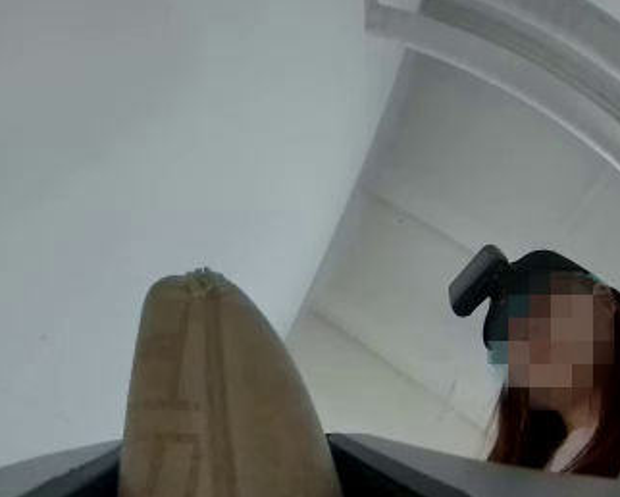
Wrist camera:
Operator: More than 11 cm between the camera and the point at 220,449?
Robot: no
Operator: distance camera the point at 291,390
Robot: 8.3 cm
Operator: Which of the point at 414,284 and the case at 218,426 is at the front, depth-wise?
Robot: the case at 218,426
